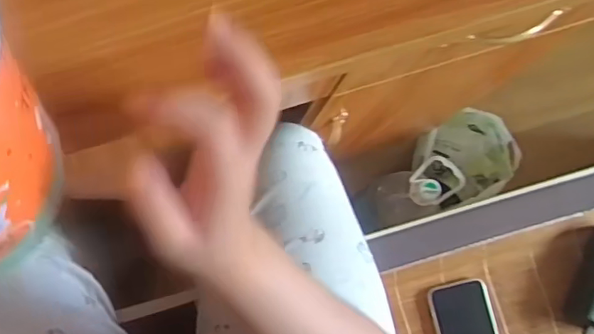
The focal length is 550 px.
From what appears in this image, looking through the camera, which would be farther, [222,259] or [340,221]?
[340,221]

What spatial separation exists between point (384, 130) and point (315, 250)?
1.136 feet

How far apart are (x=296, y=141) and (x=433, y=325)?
0.972 ft

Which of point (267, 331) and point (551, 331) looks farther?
point (551, 331)

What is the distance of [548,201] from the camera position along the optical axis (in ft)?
2.768

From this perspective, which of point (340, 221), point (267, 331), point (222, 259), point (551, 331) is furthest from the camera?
point (551, 331)

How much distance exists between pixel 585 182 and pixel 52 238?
696 millimetres

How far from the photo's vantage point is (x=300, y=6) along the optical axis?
15.24 inches

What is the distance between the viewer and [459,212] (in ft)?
3.048

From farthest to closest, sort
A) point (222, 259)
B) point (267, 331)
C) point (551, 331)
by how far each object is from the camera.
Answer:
point (551, 331) > point (267, 331) > point (222, 259)

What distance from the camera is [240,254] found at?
33.3cm

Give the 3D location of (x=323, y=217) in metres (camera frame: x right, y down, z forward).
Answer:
(0.025, 0.055, 0.580)

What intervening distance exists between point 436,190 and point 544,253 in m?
0.165

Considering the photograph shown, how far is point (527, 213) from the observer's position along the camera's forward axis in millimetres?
871

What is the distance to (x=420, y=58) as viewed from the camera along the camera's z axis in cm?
55.3

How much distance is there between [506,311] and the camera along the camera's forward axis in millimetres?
724

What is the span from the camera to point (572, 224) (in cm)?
74.7

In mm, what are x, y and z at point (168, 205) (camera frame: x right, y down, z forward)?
(-66, 20, 274)

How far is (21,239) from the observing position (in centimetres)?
26.2

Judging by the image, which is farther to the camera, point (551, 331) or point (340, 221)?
point (551, 331)

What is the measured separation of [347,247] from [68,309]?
305 millimetres

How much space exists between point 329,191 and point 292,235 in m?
0.074

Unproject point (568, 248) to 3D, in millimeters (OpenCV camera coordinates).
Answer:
(326, 105, 723)
